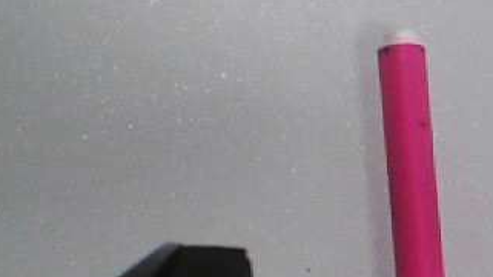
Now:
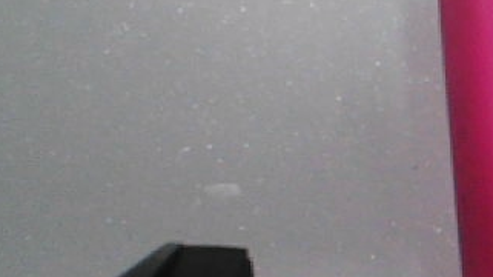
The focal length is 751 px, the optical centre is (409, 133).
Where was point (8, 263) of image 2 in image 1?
[104, 229]
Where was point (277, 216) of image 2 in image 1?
[276, 200]
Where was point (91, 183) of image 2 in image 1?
[159, 178]
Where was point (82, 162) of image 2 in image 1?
[154, 165]
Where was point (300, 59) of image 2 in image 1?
[292, 102]
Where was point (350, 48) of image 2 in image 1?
[324, 96]
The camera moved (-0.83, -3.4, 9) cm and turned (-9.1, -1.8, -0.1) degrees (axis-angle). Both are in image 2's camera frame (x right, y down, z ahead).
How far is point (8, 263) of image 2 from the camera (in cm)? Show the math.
Same point in image 1: (104, 229)
Lens distortion: small
With the camera's turn undone = (104, 229) rotated by (9.1, 1.8, 0.1) degrees = (133, 108)
Shift in y = 108 − 263 = -155 px
Pixels from centre = 108 − 133 = -25 px
Depth = (focal length × move down − pixels from centre × move ahead) ÷ shift = (751 × (-3.4) − (-25) × 9) ÷ (-155) = (-2553.4 − (-225)) ÷ (-155) = -2328.4 ÷ (-155) = 15.0 cm
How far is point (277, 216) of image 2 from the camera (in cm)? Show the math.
Same point in image 1: (276, 200)
Lens distortion: small
With the camera's turn undone = (276, 200) rotated by (9.1, 1.8, 0.1) degrees = (300, 80)
Shift in y = 80 − 216 = -136 px
Pixels from centre = 80 − 133 = -53 px
Depth = (focal length × move down − pixels from centre × move ahead) ÷ shift = (751 × (-3.4) − (-53) × 9) ÷ (-136) = (-2553.4 − (-477)) ÷ (-136) = -2076.4 ÷ (-136) = 15.3 cm
